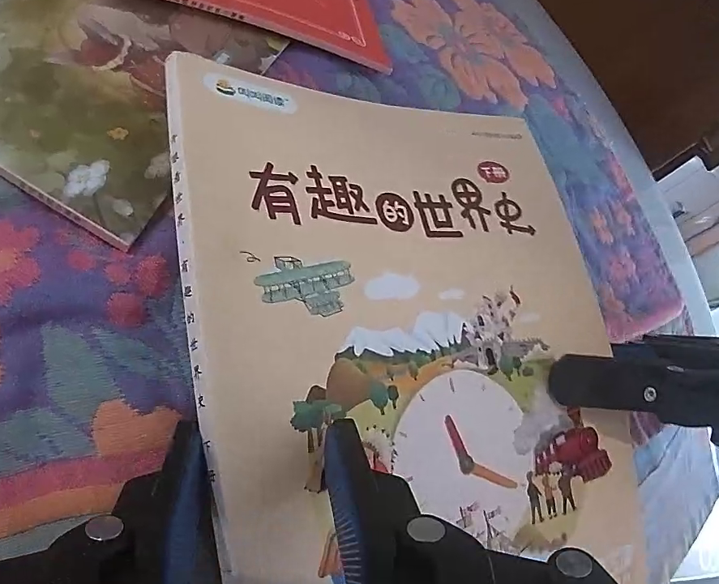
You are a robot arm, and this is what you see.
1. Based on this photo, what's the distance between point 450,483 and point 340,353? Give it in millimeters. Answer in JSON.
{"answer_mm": 54}
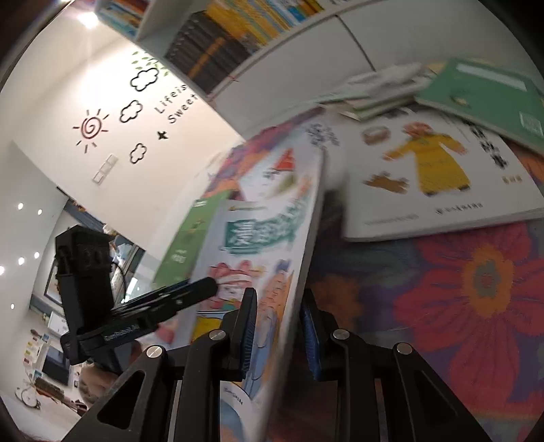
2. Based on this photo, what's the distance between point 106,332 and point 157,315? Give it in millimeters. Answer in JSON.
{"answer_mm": 47}
